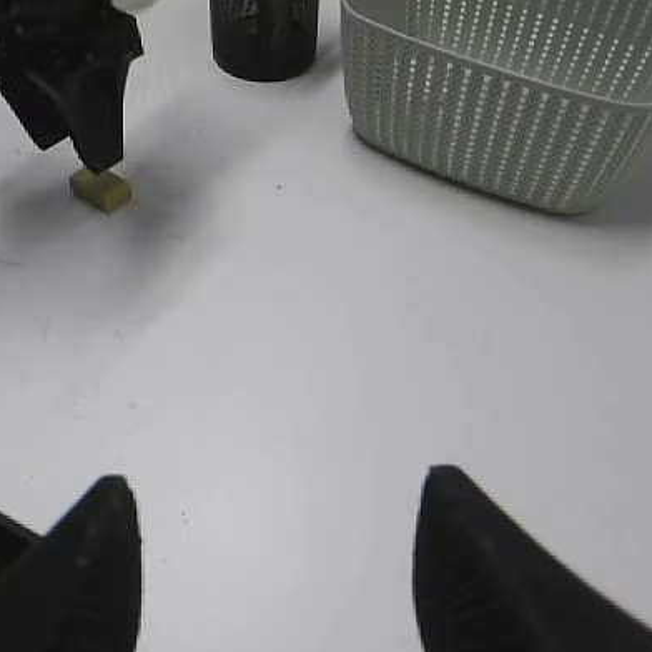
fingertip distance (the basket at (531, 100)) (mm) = 382
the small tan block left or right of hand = left
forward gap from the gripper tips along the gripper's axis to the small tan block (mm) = 388
